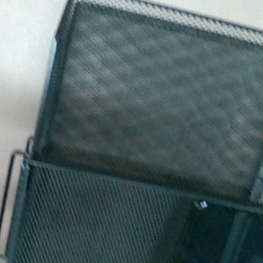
the surface at [148, 195] depth (from camera):
10.9 inches
estimated 3D distance, the surface at [164, 68] to the surface at [256, 152]:
5.6 inches
the surface at [5, 156]–the surface at [194, 117] distance:
8.4 inches
the surface at [164, 68] depth value:
15.6 inches
camera range to the surface at [5, 156]:
15.1 inches
